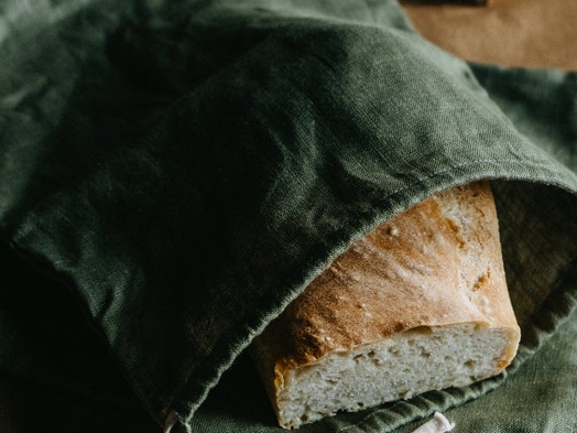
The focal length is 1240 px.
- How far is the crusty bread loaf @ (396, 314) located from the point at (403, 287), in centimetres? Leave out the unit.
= 1.5
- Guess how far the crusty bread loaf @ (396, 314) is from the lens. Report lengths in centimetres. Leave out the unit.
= 58.6
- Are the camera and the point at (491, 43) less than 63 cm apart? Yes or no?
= No.
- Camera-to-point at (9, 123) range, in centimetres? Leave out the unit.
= 71.4
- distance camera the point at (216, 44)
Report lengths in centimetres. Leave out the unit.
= 73.0
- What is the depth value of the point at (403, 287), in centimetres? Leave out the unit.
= 59.3
